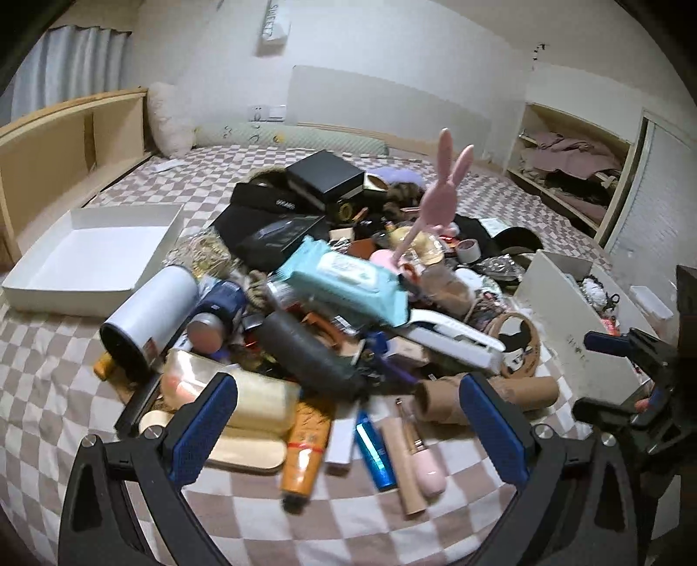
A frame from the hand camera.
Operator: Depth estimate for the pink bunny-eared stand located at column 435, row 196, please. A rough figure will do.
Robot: About 293 mm
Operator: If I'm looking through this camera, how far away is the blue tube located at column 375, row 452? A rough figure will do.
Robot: About 208 mm
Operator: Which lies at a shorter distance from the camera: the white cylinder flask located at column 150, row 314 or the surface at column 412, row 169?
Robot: The white cylinder flask located at column 150, row 314
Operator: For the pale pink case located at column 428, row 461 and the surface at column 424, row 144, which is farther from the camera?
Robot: The surface at column 424, row 144
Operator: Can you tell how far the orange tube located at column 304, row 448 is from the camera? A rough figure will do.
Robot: About 191 mm
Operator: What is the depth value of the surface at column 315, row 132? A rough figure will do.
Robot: About 1017 mm
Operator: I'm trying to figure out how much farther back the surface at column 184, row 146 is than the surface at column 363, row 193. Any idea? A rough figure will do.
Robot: About 304 mm
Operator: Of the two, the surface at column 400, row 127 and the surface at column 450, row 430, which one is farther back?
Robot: The surface at column 400, row 127
